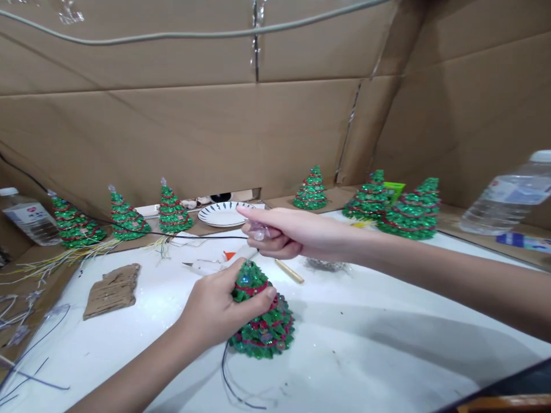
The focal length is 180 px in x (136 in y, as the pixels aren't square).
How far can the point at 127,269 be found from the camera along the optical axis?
31.0cm

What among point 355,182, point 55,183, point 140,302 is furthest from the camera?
point 355,182

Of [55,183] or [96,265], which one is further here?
[55,183]

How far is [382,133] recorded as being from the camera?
2.423 feet

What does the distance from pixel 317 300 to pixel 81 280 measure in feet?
1.498

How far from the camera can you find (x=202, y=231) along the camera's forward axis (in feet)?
1.543

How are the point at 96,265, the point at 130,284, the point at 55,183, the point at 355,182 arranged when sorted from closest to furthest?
the point at 130,284 → the point at 96,265 → the point at 55,183 → the point at 355,182

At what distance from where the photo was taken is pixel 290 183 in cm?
69.5

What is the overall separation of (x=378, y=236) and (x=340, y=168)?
64.0cm

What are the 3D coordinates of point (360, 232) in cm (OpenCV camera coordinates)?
(6.7, 2.9, 17.6)

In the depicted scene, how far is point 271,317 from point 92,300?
31.8 centimetres

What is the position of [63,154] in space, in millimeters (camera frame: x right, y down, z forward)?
(-523, -178, 333)

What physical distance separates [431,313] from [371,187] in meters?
0.342

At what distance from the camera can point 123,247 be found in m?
0.373

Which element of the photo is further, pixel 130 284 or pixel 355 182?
pixel 355 182

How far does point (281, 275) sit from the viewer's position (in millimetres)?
343

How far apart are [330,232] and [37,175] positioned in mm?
684

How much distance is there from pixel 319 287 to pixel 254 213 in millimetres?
253

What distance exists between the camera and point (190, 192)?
55.3 cm

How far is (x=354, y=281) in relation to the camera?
353mm

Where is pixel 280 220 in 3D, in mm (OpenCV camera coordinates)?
(3, 17, 168)

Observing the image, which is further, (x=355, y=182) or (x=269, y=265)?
(x=355, y=182)

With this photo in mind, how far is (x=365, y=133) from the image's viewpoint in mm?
725
